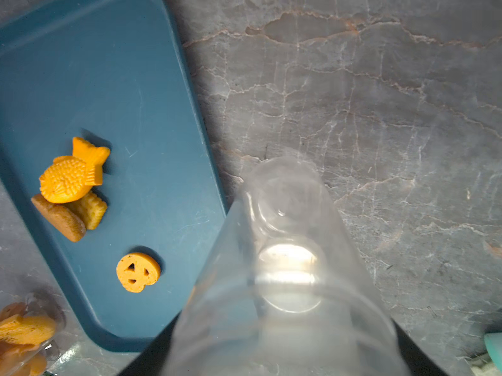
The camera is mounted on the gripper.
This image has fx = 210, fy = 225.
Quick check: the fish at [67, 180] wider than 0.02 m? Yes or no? yes
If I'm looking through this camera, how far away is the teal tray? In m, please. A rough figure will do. about 0.17 m
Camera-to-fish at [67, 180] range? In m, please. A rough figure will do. about 0.18 m
